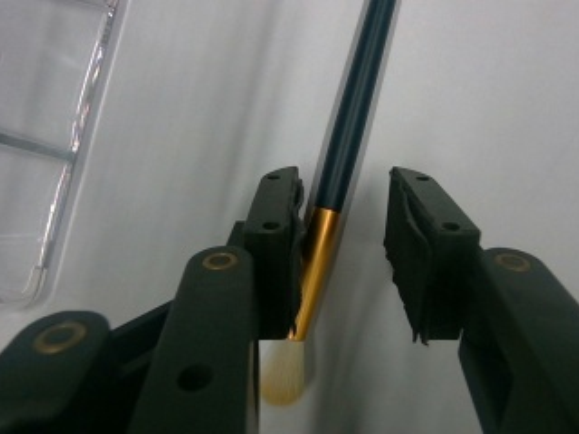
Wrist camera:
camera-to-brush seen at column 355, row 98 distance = 10.4 centimetres.
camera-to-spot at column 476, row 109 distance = 10.8 centimetres.
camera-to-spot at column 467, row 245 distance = 7.1 centimetres.
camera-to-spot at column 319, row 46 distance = 10.8 centimetres.
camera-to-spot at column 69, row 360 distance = 5.5 centimetres.
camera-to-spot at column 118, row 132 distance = 10.9 centimetres.
